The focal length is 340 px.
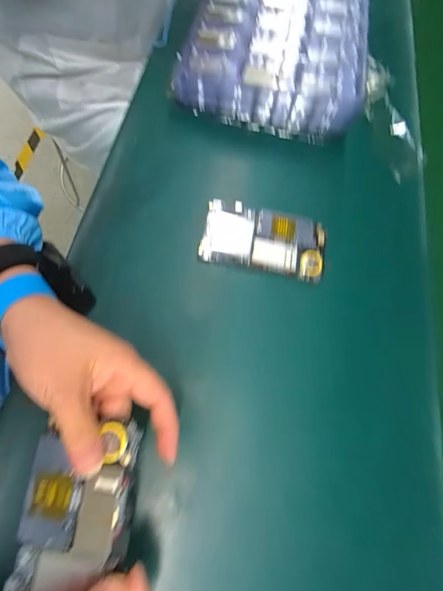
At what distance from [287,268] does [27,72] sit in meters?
0.564

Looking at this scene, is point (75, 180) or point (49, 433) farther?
point (75, 180)

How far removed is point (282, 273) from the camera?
0.347 metres

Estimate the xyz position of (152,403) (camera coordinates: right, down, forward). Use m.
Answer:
(-0.048, 0.069, 0.236)

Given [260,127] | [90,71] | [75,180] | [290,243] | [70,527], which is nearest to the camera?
[70,527]

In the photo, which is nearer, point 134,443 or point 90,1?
point 134,443

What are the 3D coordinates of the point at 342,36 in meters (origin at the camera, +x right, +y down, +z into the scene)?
(0.147, -0.317, 0.388)

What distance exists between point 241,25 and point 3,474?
0.527 meters

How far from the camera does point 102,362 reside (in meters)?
0.223

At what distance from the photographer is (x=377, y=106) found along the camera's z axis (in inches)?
16.09

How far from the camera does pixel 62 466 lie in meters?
0.225

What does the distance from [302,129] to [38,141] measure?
1144mm

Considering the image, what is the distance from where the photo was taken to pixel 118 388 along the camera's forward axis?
0.763ft

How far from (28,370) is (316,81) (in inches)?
15.23

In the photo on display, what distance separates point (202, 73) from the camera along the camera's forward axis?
14.11 inches

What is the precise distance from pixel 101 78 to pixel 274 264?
46.5 cm

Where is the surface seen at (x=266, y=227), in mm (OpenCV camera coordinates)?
(45, -74, 351)

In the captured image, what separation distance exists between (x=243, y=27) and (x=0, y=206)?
0.353 meters

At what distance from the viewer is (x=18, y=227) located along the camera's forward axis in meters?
0.260

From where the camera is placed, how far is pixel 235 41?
367 mm

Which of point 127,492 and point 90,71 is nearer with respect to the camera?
point 127,492

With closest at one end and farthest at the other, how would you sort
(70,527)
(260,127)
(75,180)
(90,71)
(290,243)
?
(70,527) < (290,243) < (260,127) < (90,71) < (75,180)

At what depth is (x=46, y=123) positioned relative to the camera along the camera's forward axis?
1.983 ft
